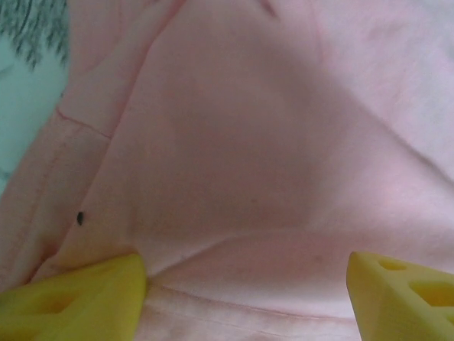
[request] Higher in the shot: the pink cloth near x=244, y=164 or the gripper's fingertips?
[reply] The pink cloth near x=244, y=164.
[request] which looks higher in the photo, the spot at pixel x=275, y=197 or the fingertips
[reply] The spot at pixel x=275, y=197.
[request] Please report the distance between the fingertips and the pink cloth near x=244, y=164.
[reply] 34 millimeters.
